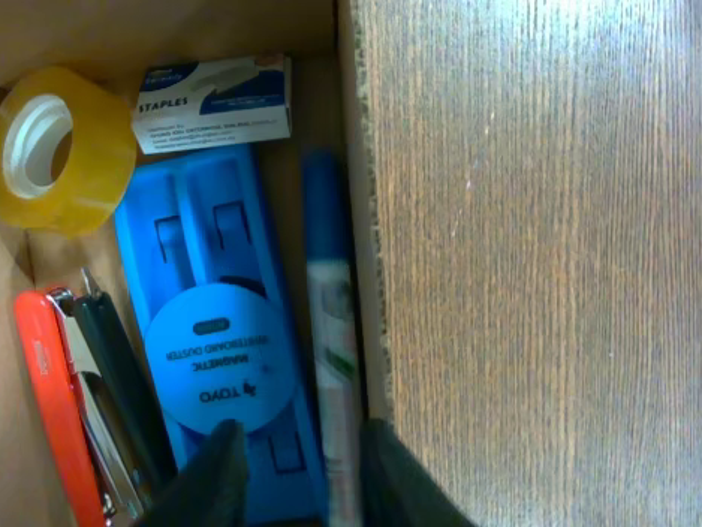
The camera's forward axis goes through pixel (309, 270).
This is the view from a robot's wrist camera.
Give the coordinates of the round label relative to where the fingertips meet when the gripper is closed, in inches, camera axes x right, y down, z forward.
(-1.1, -0.3, 2.8)
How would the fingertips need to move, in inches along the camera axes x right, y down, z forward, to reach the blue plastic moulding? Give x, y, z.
(-1.5, -1.8, 2.9)
